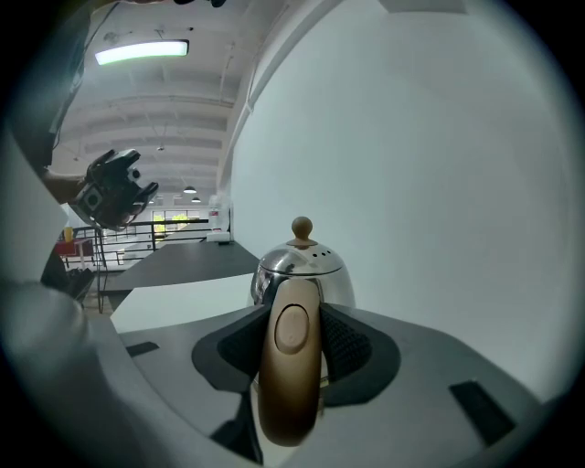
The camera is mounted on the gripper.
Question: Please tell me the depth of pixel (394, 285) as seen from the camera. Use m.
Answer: 0.2 metres.

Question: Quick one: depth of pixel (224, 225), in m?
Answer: 1.6 metres.

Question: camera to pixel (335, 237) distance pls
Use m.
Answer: 0.3 metres.

